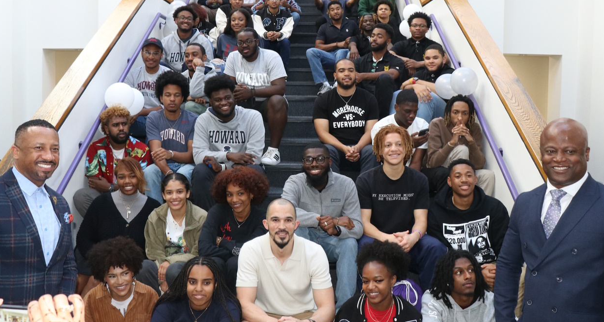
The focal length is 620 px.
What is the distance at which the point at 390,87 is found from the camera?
5.14 metres

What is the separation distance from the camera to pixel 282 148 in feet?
16.3

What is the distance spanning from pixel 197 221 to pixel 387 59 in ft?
8.81

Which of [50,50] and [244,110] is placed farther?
[50,50]

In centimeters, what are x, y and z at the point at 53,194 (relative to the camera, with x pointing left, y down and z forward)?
(106, 14, 259)

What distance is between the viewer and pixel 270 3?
253 inches

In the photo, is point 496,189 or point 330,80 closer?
point 496,189

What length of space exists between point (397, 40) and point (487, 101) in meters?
2.42

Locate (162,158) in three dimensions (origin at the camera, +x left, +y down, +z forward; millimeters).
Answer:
(981, -19, 4295)

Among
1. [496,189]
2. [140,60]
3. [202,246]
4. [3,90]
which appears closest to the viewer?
[202,246]

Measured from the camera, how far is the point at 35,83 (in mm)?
8724

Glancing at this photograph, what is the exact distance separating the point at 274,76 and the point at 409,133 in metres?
1.38

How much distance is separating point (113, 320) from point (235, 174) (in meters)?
1.09

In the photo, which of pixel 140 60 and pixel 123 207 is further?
pixel 140 60

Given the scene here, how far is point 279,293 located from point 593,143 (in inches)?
231

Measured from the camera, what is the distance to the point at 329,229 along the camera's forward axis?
367 centimetres

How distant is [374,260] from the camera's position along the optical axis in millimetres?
3224

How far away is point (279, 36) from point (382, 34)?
110cm

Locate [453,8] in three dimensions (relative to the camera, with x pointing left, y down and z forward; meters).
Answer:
(-1.30, -1.32, 5.38)

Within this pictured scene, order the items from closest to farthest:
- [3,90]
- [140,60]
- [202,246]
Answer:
[202,246]
[140,60]
[3,90]

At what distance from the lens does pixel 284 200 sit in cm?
330

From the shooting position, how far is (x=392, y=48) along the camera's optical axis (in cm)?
602

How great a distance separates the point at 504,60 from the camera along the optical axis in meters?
4.64
